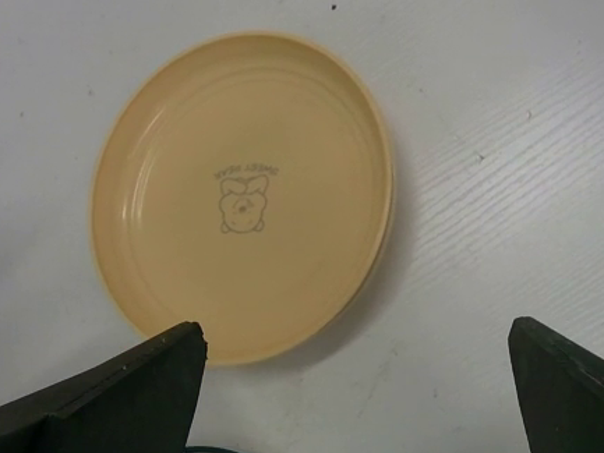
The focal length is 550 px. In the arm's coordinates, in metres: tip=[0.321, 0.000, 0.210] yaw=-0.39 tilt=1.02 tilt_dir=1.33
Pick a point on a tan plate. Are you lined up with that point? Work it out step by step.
Tan plate: at (240, 213)
Going straight down, the gripper lands at: (441, 332)
Offset right in the image ≈ -0.117 m
Offset up in the image ≈ 0.073 m
Image right, in the arm's axes = (cos(yaw), sin(yaw)) = (cos(-0.39), sin(-0.39)) = (0.925, -0.380)
Image up, in the arm's axes = (-sin(yaw), cos(yaw)) = (0.380, 0.925)
Move = offset right × image right + offset up × image up = -0.117 × (0.925, -0.380) + 0.073 × (0.380, 0.925) = (-0.080, 0.112) m
Goal = tip + move = (0.321, 0.000) + (-0.080, 0.112) = (0.241, 0.112) m
Length of the move = √((-0.080)² + 0.112²) = 0.138 m
Lined up (within 0.02 m)? 0.138 ≥ 0.02, so no
